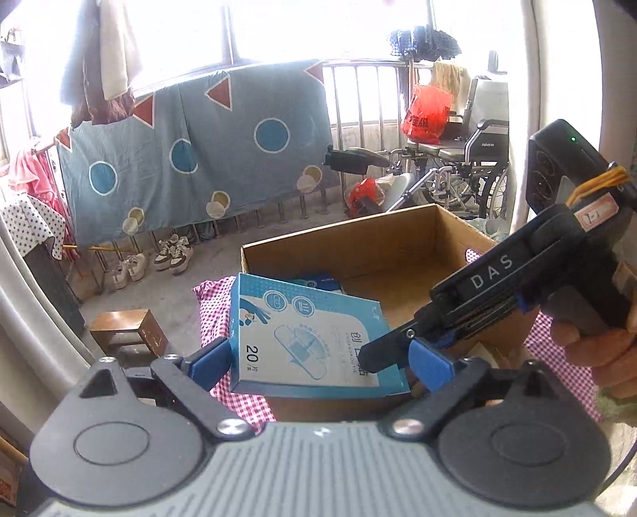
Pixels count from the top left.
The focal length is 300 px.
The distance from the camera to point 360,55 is one hundred fifty centimetres.
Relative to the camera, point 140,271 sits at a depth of one hundred sixty-one centimetres.
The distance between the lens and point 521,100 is eighty-one centimetres.
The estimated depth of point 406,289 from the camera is fifty-one centimetres.
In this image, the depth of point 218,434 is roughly five centimetres.
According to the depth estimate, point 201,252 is one hundred seventy-seven centimetres from the camera.
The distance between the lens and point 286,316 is sixteen centimetres.
